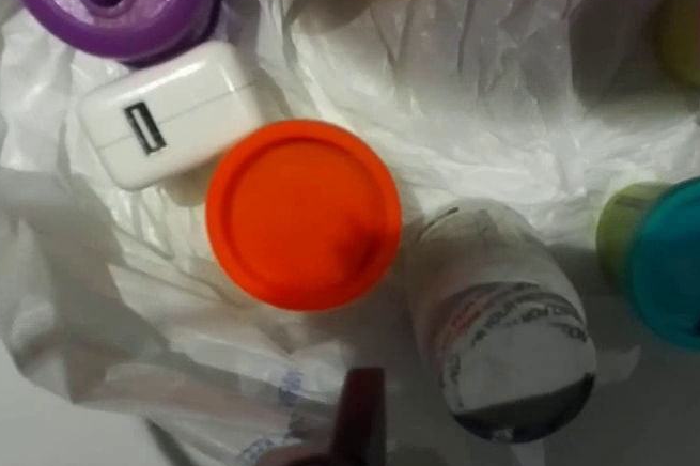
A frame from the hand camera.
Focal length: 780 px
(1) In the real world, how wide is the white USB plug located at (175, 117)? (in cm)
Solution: 2.7 centimeters
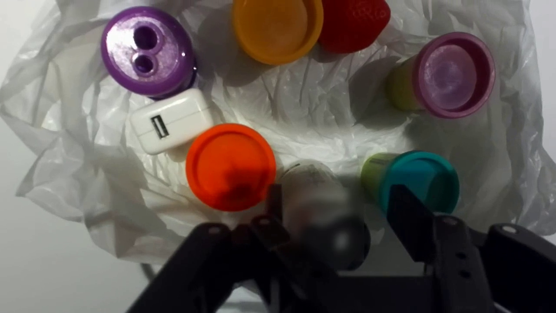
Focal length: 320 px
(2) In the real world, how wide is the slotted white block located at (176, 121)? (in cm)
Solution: 2.6 centimeters
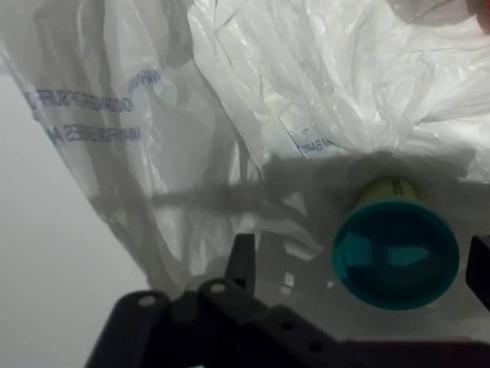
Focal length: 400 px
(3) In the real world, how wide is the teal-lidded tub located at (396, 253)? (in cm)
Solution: 5.1 centimeters
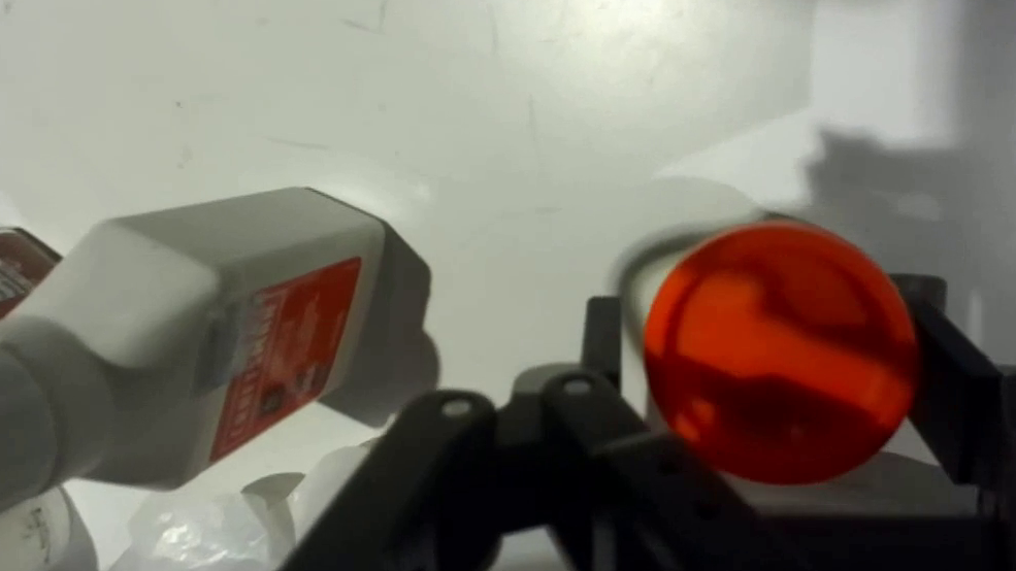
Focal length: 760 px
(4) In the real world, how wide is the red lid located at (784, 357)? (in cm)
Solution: 5.1 centimeters
